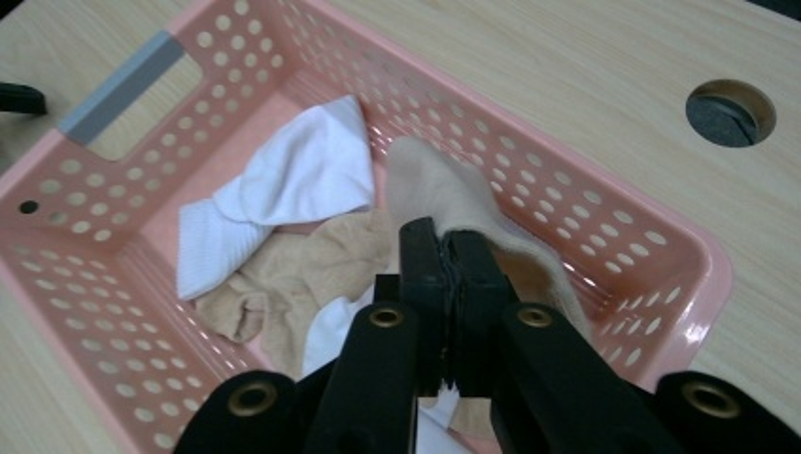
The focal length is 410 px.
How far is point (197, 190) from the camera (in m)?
0.289
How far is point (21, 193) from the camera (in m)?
0.217
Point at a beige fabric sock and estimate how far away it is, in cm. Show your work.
Pixel: (305, 269)
Edges: (245, 341), (346, 214)
Size in the image = √((346 - 245)² + (341 - 214)²) = 162 px
Physical size ≈ 9.8 cm
Distance from the camera = focal length × physical size / size in the image = 410 × 9.8 / 162 = 24.8 cm
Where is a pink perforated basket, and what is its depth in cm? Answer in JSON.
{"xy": [284, 55], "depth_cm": 29.1}
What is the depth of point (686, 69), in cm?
26.8
